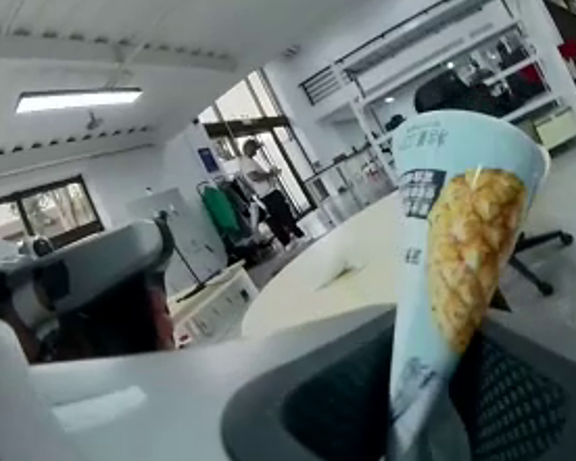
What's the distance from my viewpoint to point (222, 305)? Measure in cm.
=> 471.0 centimeters
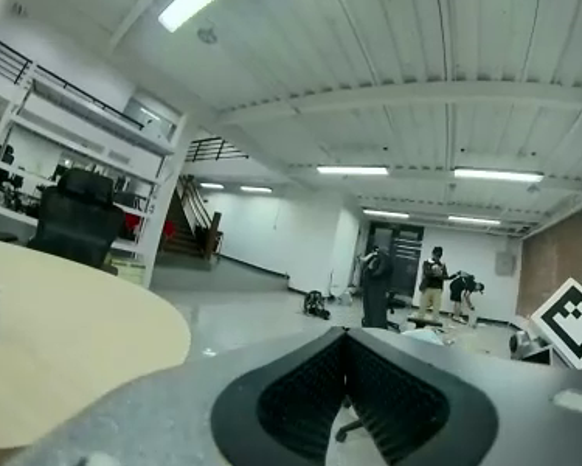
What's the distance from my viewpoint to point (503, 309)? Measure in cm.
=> 410.1 centimeters
